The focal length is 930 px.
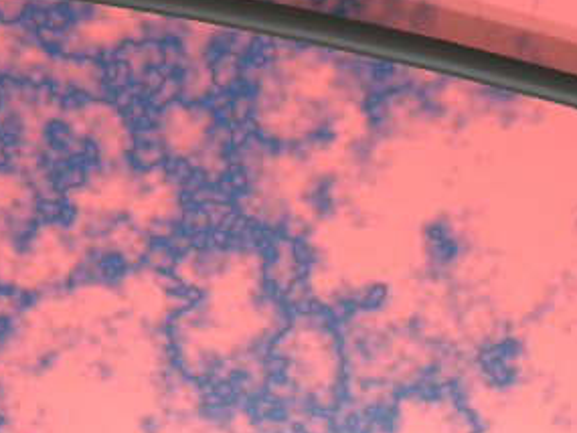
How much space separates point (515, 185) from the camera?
17.8 cm

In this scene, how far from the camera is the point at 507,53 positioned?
0.563 feet

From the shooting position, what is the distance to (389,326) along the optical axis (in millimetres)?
187

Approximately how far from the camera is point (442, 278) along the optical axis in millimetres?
184

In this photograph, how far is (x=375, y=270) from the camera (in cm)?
18.4

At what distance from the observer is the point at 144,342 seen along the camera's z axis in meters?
0.190

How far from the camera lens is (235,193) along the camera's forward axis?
0.181m
